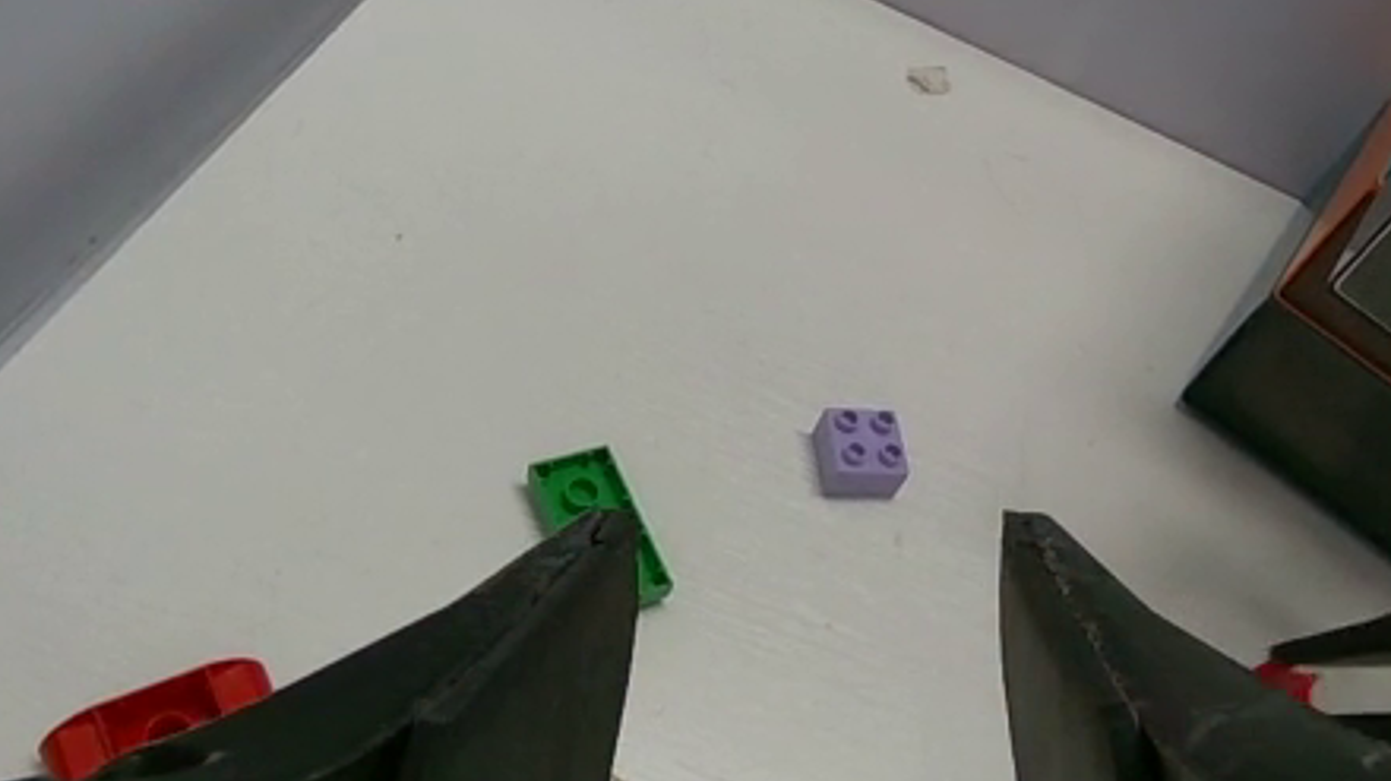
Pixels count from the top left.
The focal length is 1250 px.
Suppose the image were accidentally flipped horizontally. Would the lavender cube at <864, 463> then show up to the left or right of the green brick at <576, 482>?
Left.
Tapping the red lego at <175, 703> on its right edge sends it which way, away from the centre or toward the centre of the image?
Away from the centre.
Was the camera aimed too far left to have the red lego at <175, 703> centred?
No.
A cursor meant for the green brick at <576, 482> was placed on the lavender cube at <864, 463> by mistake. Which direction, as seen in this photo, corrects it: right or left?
Left.
